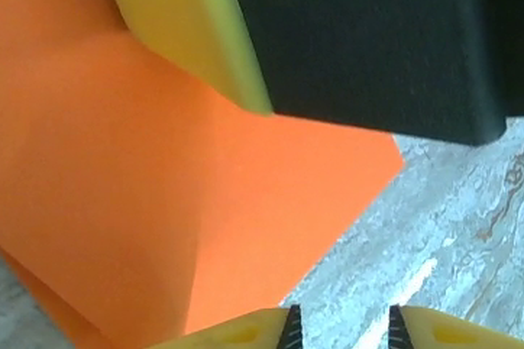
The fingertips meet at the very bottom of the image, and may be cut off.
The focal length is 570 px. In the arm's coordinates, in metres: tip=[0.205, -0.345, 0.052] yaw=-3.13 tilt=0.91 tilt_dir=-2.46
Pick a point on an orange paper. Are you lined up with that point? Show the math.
Orange paper: at (154, 210)
Spot straight below the gripper: (213, 297)
Error right in the image: about -0.014 m
Error up in the image: about 0.019 m
Image right, in the arm's axes = (cos(yaw), sin(yaw)) = (cos(-3.13), sin(-3.13)) = (-1.000, -0.012)
Image up, in the arm's axes = (-sin(yaw), cos(yaw)) = (0.012, -1.000)
Move = error right * image right + error up * image up = -0.014 * (-1.000, -0.012) + 0.019 * (0.012, -1.000) = (0.014, -0.019) m
New position = tip + move = (0.205, -0.345) + (0.014, -0.019) = (0.219, -0.364) m
Distance to move = sqrt(0.014^2 + (-0.019)^2) = 0.024 m
Lined up (within 0.02 m)? 0.024 >= 0.02, so no
